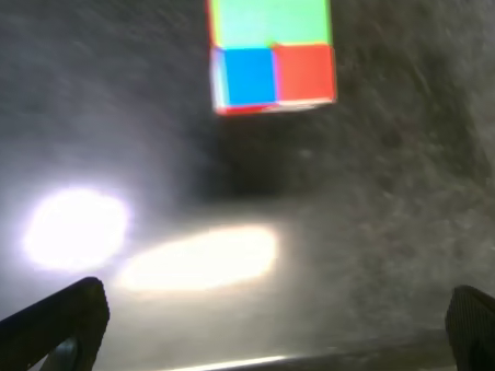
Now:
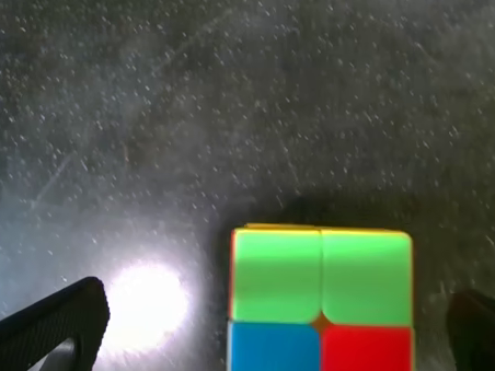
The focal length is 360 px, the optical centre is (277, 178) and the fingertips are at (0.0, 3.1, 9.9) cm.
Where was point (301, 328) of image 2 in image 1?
[263, 50]
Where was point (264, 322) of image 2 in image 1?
[240, 48]
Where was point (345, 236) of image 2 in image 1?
out of view
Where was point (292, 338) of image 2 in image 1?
[258, 58]
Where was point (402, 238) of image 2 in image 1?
out of view
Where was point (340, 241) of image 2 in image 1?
out of view
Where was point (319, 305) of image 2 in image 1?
[272, 34]
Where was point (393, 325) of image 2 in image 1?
[319, 42]
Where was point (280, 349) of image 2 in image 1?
[252, 65]
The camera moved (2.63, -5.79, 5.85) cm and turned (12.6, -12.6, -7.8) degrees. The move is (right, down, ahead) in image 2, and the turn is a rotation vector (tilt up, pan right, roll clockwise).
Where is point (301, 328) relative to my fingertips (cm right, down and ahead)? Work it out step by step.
Same point in image 1: (263, 50)
Lens distortion: small
Without the rotation = (263, 50) rotated by (-12.6, 12.6, 7.8) degrees = (353, 137)
Shift in y = 137 - 328 = -191 px
Pixels from centre = 137 - 178 = -41 px
Depth = (focal length * move down - pixels from centre * move ahead) / shift = (360 * (-5.79) - (-41) * 5.85) / (-191) = (-2084.4 - (-239.85)) / (-191) = -1844.55 / (-191) = 9.7 cm
Right of the camera = (x - centre x) * depth / focal length = (301 - 277) * 9.7 / 360 = 0.6 cm
Down from the camera = (y - centre y) * depth / focal length = (328 - 178) * 9.7 / 360 = 4.0 cm
Offset = (right, down, depth) - fingertips = (0.6, 4.0, 9.7) - (0.0, 3.1, 9.9) = (0.6, 0.9, -0.2) cm
Would closing now pinch that exact spot? yes
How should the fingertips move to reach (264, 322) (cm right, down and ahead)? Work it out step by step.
Same point in image 1: (240, 48)
Lens distortion: small
Without the rotation = (240, 48) rotated by (-12.6, 12.6, 7.8) degrees = (331, 133)
Shift in y = 133 - 322 = -189 px
Pixels from centre = 133 - 178 = -45 px
Depth = (focal length * move down - pixels from centre * move ahead) / shift = (360 * (-5.79) - (-45) * 5.85) / (-189) = (-2084.4 - (-263.25)) / (-189) = -1821.15 / (-189) = 9.6 cm
Right of the camera = (x - centre x) * depth / focal length = (264 - 277) * 9.6 / 360 = -0.3 cm
Down from the camera = (y - centre y) * depth / focal length = (322 - 178) * 9.6 / 360 = 3.8 cm
Offset = (right, down, depth) - fingertips = (-0.3, 3.8, 9.6) - (0.0, 3.1, 9.9) = (-0.3, 0.7, -0.3) cm
Would closing now pinch that exact spot? yes
